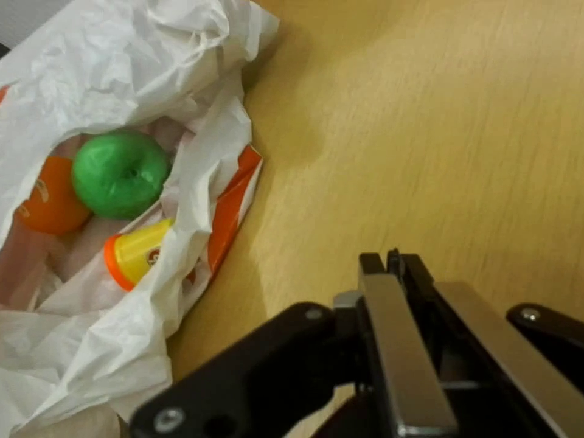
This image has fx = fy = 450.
The green apple is approximately 81 mm in width.
The distance from the camera to the orange comes out to 418 mm.
The distance separating the green apple at pixel (x=121, y=176) and the orange at pixel (x=53, y=198) is roughly 97 mm.
The distance from the camera to the green apple comes out to 371 mm.
